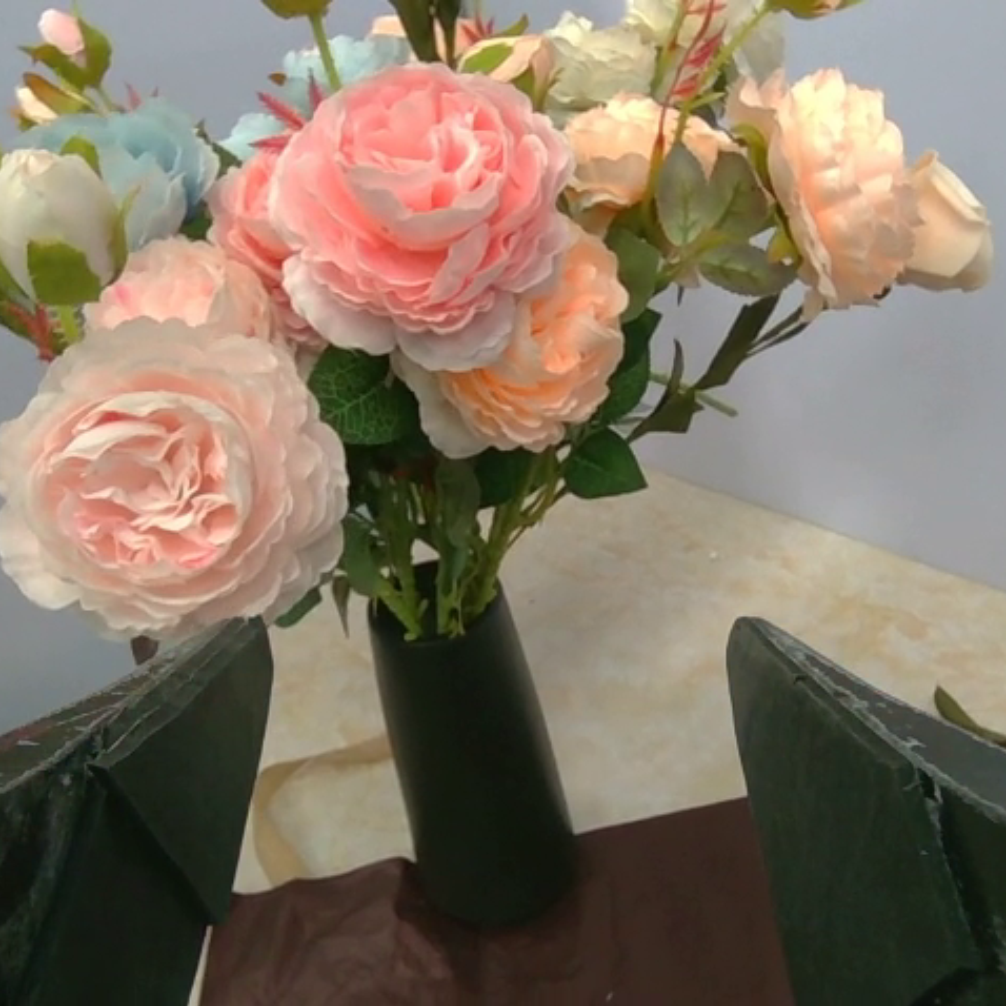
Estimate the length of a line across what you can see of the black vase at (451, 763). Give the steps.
Real size: about 8.5 cm
Opposite edges: (398, 775), (551, 743)
Apparent size = sqrt((551 - 398)^2 + (775 - 743)^2) = 156 px
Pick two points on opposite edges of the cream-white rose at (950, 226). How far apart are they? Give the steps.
Real size: about 3.6 cm
Opposite edges: (944, 288), (955, 177)
Apparent size = sqrt((955 - 944)^2 + (288 - 177)^2) = 112 px
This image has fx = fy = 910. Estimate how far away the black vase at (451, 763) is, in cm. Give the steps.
Depth = focal length * real size / apparent size = 910 * 8.5 / 156 = 49.6 cm
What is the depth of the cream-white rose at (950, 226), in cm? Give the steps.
Depth = focal length * real size / apparent size = 910 * 3.6 / 112 = 29.2 cm
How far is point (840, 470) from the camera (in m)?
0.793
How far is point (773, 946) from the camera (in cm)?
50.4
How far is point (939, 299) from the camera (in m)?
0.662
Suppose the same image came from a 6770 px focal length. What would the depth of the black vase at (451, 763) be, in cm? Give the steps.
Depth = focal length * real size / apparent size = 6770 * 8.5 / 156 = 368.9 cm
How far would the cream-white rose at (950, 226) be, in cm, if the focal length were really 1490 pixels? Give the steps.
Depth = focal length * real size / apparent size = 1490 * 3.6 / 112 = 47.9 cm
